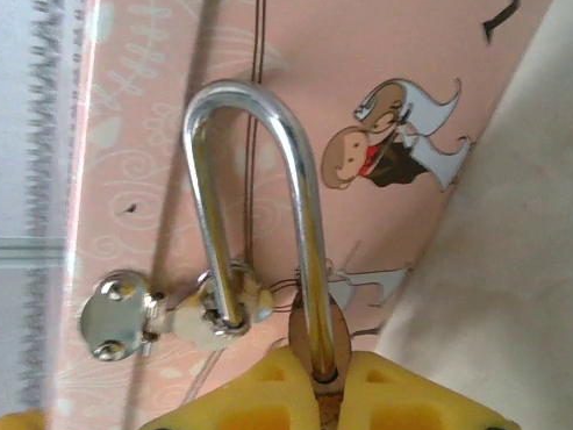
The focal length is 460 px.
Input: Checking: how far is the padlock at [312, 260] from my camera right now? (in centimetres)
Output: 7.8 centimetres from the camera.
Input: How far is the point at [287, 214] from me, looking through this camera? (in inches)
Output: 3.8 inches.
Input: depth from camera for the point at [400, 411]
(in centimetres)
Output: 7.1 centimetres or so.
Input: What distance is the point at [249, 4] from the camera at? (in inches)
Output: Around 2.8 inches.
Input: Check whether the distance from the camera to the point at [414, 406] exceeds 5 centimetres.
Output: Yes
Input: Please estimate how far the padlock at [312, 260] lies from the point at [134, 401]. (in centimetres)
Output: About 6.6 centimetres apart.
